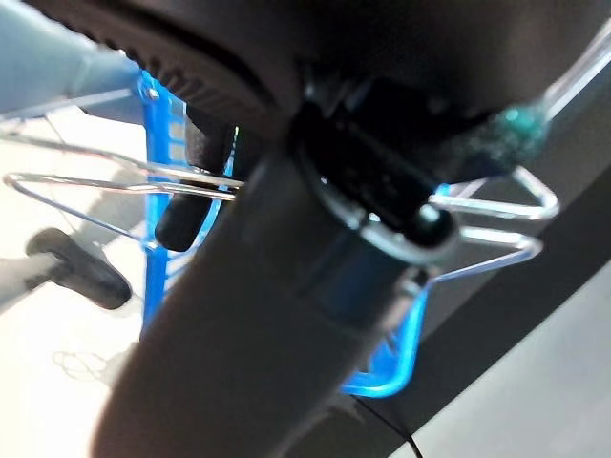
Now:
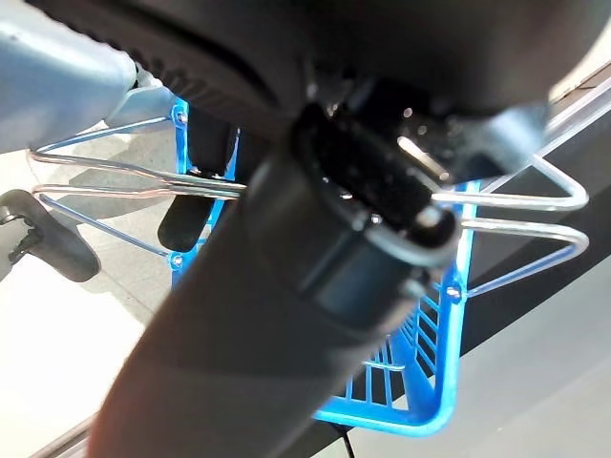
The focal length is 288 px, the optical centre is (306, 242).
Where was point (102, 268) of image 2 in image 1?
[133, 292]
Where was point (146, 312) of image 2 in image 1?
hidden
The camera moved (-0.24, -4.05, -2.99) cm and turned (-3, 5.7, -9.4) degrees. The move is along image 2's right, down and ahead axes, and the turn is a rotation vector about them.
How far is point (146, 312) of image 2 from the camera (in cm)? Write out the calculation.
Match in image 1: hidden, so can't triangulate
Estimated depth: about 52.6 cm
